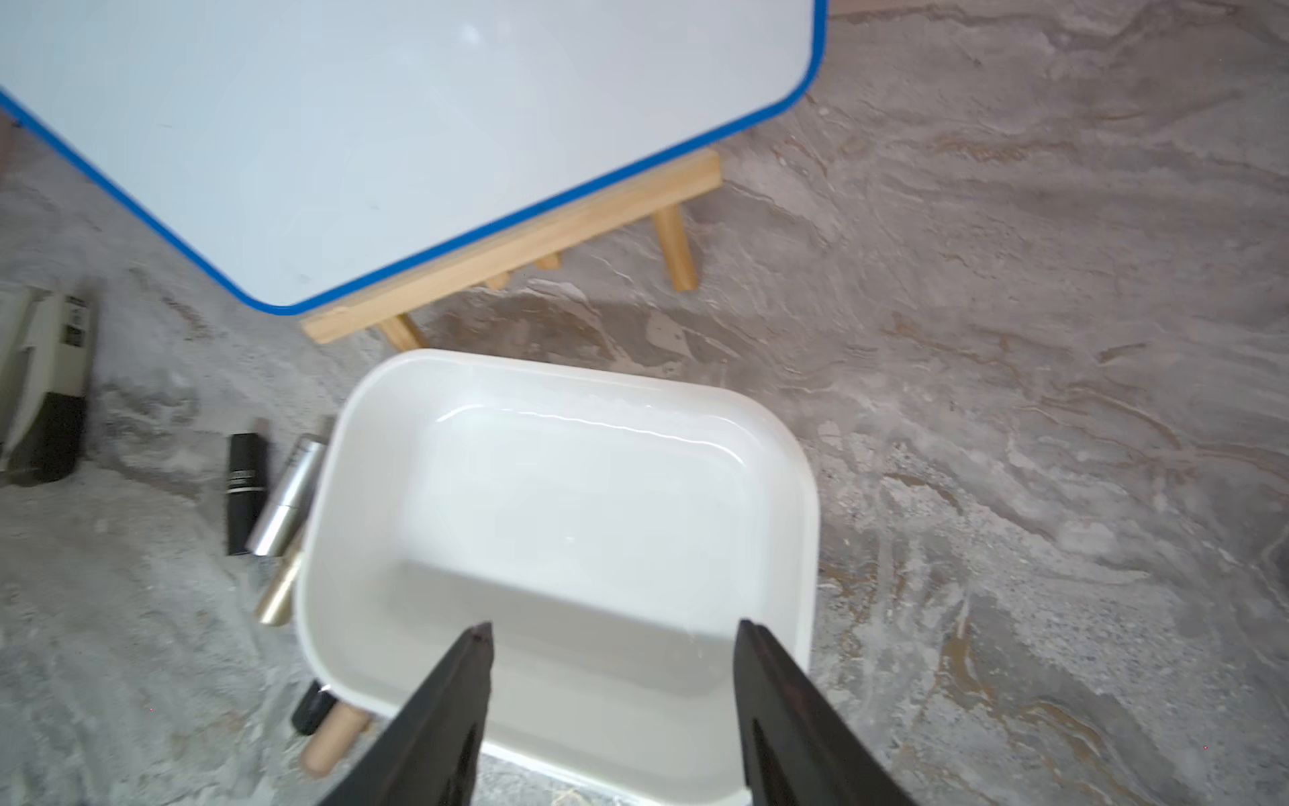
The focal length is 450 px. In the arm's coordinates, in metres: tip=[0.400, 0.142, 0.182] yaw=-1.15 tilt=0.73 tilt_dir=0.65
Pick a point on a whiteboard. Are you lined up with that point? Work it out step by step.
Whiteboard: at (348, 140)
Where the gripper would land if lowered straight down: (689, 571)
Offset right in the image ≈ -0.128 m
Offset up in the image ≈ 0.169 m
Image right, in the arm's axes = (cos(yaw), sin(yaw)) = (cos(-1.15), sin(-1.15)) = (0.408, -0.913)
Image up, in the arm's axes = (-sin(yaw), cos(yaw)) = (0.913, 0.408)
Move = offset right × image right + offset up × image up = -0.128 × (0.408, -0.913) + 0.169 × (0.913, 0.408) = (0.102, 0.186) m
Goal = tip + move = (0.400, 0.142) + (0.102, 0.186) = (0.502, 0.328) m
Length of the move = √(0.102² + 0.186²) = 0.212 m
Lined up (within 0.02 m)? 0.212 ≥ 0.02, so no
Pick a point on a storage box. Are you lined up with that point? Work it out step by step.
Storage box: at (558, 376)
Where the gripper would land if lowered straight down: (689, 571)
Offset right in the image ≈ -0.058 m
Offset up in the image ≈ 0.091 m
Image right, in the arm's axes = (cos(yaw), sin(yaw)) = (cos(-1.15), sin(-1.15)) = (0.408, -0.913)
Image up, in the arm's axes = (-sin(yaw), cos(yaw)) = (0.913, 0.408)
Move = offset right × image right + offset up × image up = -0.058 × (0.408, -0.913) + 0.091 × (0.913, 0.408) = (0.059, 0.090) m
Goal = tip + move = (0.400, 0.142) + (0.059, 0.090) = (0.459, 0.232) m
Length of the move = √(0.059² + 0.090²) = 0.108 m
Lined up (within 0.02 m)? 0.108 ≥ 0.02, so no
